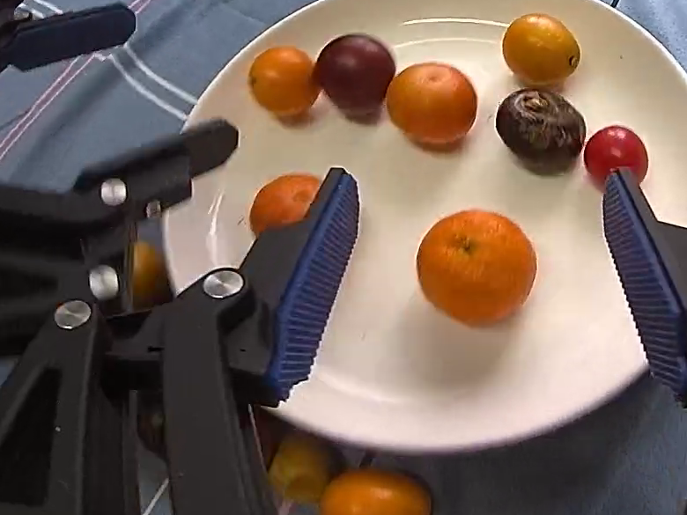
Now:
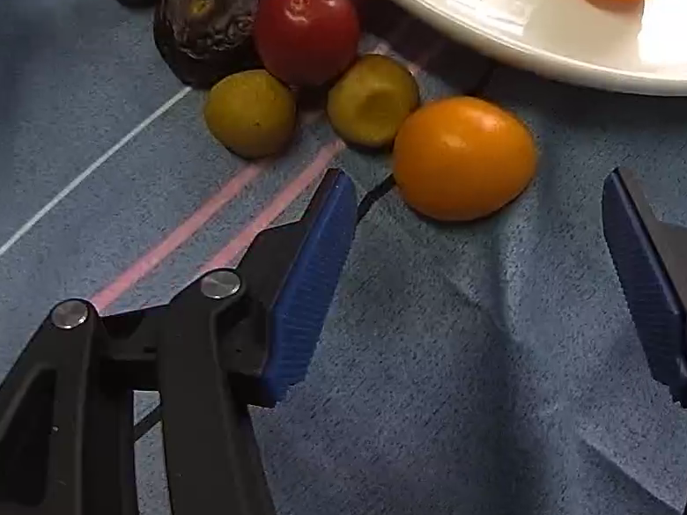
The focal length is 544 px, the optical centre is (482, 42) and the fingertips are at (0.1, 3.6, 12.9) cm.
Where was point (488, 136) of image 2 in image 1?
[383, 502]
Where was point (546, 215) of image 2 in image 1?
out of view
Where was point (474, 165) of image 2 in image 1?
out of view
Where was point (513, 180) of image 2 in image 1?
out of view
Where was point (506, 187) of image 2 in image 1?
out of view
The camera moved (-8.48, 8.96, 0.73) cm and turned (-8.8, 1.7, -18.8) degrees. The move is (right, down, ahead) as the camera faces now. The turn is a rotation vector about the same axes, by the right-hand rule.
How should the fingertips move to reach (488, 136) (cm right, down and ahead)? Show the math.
Match in image 1: (383, 502)
Lens distortion: too large to triangulate
Depth by eye: about 14.0 cm
Right of the camera = (x - centre x) * depth / focal length = (488 - 482) * 14.0 / 544 = 0.2 cm
Down from the camera = (y - centre y) * depth / focal length = (136 - 42) * 14.0 / 544 = 2.4 cm
Offset = (right, down, depth) - fingertips = (0.2, 2.4, 14.0) - (0.1, 3.6, 12.9) = (0.1, -1.2, 1.1) cm
Would the fingertips close on that exact spot? maybe
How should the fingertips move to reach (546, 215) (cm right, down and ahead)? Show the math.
Match in image 1: out of view, so can't triangulate
Depth by eye: about 15.6 cm
Right of the camera: about 1.9 cm
Down from the camera: about 5.2 cm
Offset = (right, down, depth) - fingertips = (1.9, 5.2, 15.6) - (0.1, 3.6, 12.9) = (1.8, 1.6, 2.7) cm
Would the fingertips close on that exact spot? no
